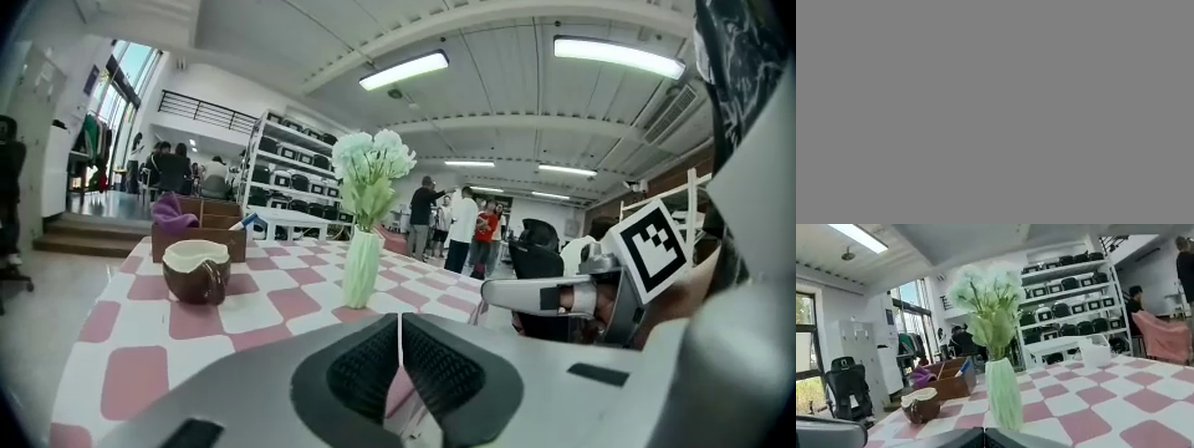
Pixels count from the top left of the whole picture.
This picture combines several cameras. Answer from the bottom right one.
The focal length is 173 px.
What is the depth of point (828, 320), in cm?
259.8
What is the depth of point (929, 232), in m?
2.539
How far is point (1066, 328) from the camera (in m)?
2.789
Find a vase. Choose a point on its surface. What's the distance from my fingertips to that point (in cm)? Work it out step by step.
Where the fingertips would meet: at (974, 424), depth ≈ 10.7 cm
Vase: at (1002, 376), depth ≈ 26.4 cm
Forward = object depth - fingertip depth = 26.4 - 10.7 = 15.7 cm
Right of the fingertips ≈ 3.4 cm
Down from the fingertips ≈ 0.0 cm
Straight-line distance = √(forward² + right² + down²) = √(15.7² + 3.4² + 0.0²) = 16.1 cm
